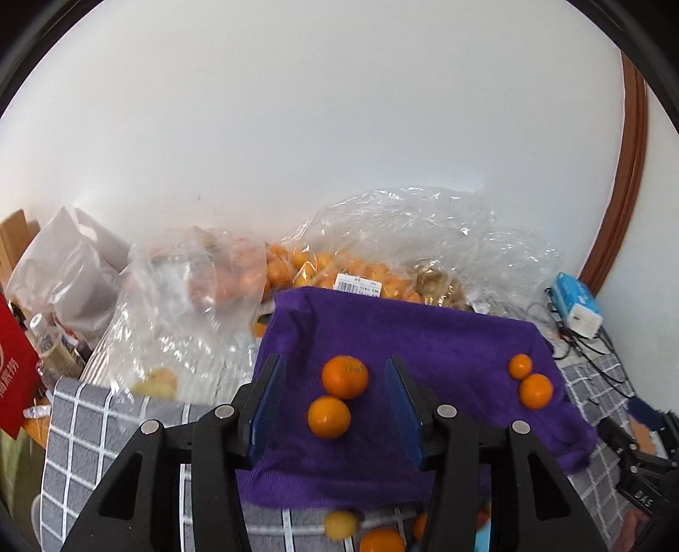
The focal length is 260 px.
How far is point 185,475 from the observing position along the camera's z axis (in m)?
0.139

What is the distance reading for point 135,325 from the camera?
0.660 feet

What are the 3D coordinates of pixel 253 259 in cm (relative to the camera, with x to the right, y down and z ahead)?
(-9.9, -4.2, 30.3)

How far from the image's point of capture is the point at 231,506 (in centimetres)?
4.0

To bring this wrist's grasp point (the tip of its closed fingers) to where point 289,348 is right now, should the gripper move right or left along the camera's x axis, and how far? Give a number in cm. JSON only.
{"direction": "left", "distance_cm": 4.0}

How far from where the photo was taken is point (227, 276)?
0.883 ft

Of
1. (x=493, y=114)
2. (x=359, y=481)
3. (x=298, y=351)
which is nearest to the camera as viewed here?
(x=359, y=481)

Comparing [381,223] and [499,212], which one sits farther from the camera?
[499,212]

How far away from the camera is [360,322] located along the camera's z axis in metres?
0.291

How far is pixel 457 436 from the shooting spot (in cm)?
6.2

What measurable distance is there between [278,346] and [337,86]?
1.069 ft

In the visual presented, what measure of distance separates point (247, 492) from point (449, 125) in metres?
0.463

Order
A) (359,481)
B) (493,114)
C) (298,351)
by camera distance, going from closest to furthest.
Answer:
1. (359,481)
2. (298,351)
3. (493,114)

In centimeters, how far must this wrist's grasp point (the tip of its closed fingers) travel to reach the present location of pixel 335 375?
8.8

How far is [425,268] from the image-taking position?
14.01 inches

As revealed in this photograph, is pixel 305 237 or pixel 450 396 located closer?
pixel 450 396

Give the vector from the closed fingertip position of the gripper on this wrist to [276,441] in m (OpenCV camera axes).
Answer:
(-0.041, 0.069, 0.029)

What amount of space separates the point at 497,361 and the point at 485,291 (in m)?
0.100

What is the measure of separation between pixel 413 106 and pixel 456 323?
29.8 centimetres

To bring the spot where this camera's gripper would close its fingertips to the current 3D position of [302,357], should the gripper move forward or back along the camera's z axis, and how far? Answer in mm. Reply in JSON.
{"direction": "forward", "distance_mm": 109}

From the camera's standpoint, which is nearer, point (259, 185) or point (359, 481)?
point (359, 481)

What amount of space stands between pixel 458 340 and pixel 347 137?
303 millimetres

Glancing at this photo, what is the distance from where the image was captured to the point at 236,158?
31.5cm

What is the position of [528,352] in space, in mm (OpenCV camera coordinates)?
(263, 79, 278)

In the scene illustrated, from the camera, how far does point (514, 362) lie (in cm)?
25.2

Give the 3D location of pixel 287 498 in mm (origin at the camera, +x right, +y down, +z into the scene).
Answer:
(-30, 129, 126)

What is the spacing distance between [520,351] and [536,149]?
0.344 meters
